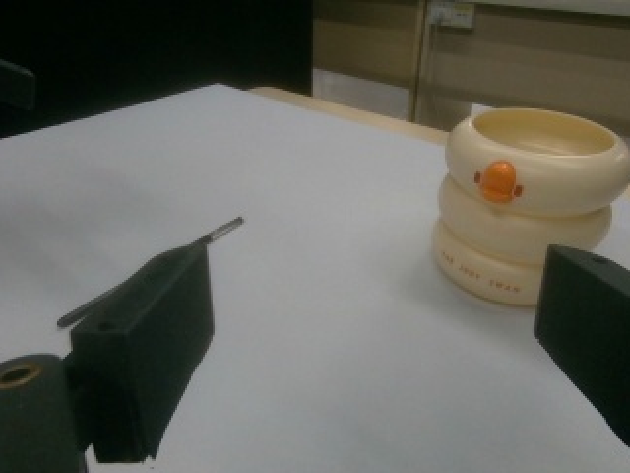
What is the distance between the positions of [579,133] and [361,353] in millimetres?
194

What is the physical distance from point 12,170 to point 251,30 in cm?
112.3

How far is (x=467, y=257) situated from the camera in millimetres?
261

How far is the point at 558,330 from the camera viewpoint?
0.09 m

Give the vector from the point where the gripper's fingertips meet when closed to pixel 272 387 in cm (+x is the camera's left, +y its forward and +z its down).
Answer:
(3.6, 11.3, 7.2)

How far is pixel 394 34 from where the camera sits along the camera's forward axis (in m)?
1.60

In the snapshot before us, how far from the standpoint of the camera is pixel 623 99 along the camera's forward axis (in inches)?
50.77

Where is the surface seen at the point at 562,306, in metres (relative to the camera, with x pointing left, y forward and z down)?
(-0.052, 0.087, 0.015)

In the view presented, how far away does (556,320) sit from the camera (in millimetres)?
89

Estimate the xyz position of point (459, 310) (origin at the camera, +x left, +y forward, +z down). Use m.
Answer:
(-0.092, 0.267, 0.047)

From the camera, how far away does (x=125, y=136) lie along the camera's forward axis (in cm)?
50.0

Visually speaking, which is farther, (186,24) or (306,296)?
(186,24)

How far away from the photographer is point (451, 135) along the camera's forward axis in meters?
0.26

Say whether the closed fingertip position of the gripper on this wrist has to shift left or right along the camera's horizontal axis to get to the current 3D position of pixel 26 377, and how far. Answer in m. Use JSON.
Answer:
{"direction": "left", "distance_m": 0.055}

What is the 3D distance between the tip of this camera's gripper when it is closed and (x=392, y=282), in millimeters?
183

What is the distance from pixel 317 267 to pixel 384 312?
0.204ft

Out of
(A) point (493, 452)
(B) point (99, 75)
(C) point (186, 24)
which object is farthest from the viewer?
(C) point (186, 24)

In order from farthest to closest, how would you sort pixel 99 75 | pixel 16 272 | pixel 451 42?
pixel 451 42 > pixel 99 75 > pixel 16 272

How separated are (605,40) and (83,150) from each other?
1446mm

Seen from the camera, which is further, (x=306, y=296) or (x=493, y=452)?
(x=306, y=296)

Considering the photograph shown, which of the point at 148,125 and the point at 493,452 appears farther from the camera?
the point at 148,125

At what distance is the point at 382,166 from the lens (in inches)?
17.11

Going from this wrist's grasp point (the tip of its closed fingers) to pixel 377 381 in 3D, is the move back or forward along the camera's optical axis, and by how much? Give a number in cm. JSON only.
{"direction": "forward", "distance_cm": 11.4}

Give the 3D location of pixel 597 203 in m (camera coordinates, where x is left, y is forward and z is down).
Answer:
(-0.149, 0.218, -0.017)

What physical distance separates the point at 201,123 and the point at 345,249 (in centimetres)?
30.6

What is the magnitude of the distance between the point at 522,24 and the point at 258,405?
152.1 cm

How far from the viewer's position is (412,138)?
1.606 feet
